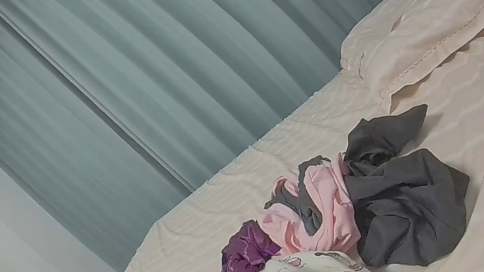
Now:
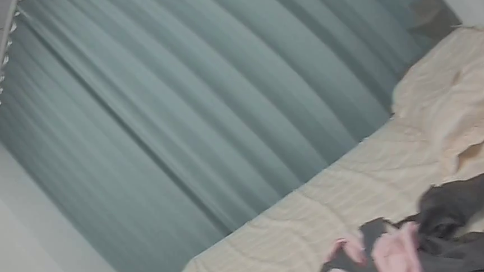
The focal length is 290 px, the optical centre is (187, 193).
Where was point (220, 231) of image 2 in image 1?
[180, 193]
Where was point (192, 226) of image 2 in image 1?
[154, 189]
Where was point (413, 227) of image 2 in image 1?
[341, 155]
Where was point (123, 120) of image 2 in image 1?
[80, 90]
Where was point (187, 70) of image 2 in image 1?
[140, 35]
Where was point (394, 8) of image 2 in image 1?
out of view
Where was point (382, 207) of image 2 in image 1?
[324, 150]
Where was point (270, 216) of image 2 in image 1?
[225, 173]
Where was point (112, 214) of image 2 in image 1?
[75, 186]
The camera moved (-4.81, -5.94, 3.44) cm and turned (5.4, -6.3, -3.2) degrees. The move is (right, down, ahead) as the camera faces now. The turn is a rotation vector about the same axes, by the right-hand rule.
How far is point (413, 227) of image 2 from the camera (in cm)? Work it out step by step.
Match in image 1: (341, 155)
Lens distortion: too large to triangulate
Depth by eye ≈ 39.1 cm
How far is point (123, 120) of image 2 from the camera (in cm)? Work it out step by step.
Match in image 1: (80, 90)
Lens distortion: too large to triangulate
Depth by eye ≈ 203.7 cm
